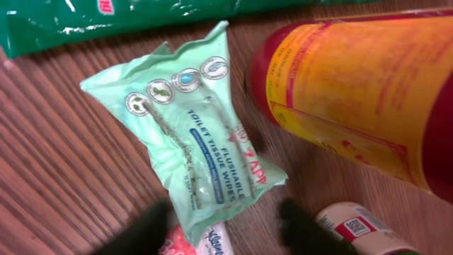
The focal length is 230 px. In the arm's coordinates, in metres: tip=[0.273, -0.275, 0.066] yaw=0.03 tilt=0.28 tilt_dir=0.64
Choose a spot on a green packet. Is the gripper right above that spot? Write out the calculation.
Green packet: at (164, 92)
Where the gripper would land: (210, 168)
Offset right in the image ≈ -0.023 m
Offset up in the image ≈ 0.043 m
Image right, in the arm's axes = (cos(yaw), sin(yaw)) = (cos(0.03), sin(0.03)) = (1.000, 0.030)
Image up, in the arm's axes = (-sin(yaw), cos(yaw)) = (-0.030, 1.000)
Move = offset right × image right + offset up × image up = -0.023 × (1.000, 0.030) + 0.043 × (-0.030, 1.000) = (-0.024, 0.042) m
Target = tip + move = (0.273, -0.275) + (-0.024, 0.042) = (0.249, -0.233) m
Length of the move = √((-0.024)² + 0.042²) = 0.048 m
Lined up (within 0.02 m)? 0.048 ≥ 0.02, so no
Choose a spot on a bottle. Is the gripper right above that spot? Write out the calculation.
Bottle: at (350, 78)
Where the gripper would land: (210, 168)
Offset right in the image ≈ 0.038 m
Offset up in the image ≈ 0.054 m
Image right, in the arm's axes = (cos(yaw), sin(yaw)) = (cos(0.03), sin(0.03)) = (1.000, 0.030)
Image up, in the arm's axes = (-sin(yaw), cos(yaw)) = (-0.030, 1.000)
Move = offset right × image right + offset up × image up = 0.038 × (1.000, 0.030) + 0.054 × (-0.030, 1.000) = (0.036, 0.055) m
Target = tip + move = (0.273, -0.275) + (0.036, 0.055) = (0.309, -0.220) m
Length of the move = √(0.036² + 0.055²) = 0.066 m
Lined up (within 0.02 m)? 0.066 ≥ 0.02, so no
